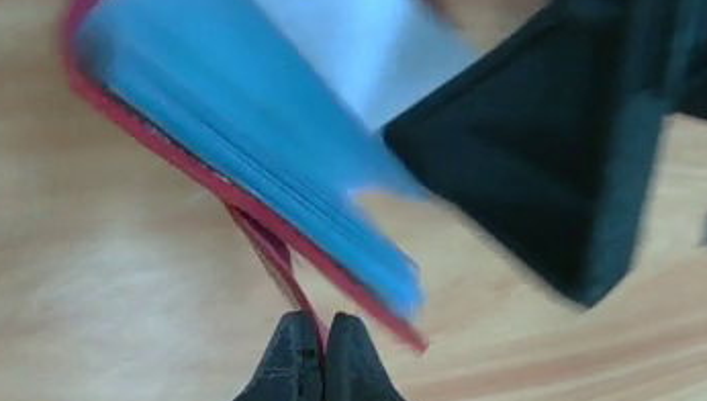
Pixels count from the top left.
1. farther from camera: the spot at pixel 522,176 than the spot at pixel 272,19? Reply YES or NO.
NO.
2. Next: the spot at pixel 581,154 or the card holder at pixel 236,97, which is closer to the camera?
The spot at pixel 581,154.
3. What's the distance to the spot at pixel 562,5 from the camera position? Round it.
7 inches.
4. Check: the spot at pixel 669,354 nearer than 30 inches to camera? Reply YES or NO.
YES.
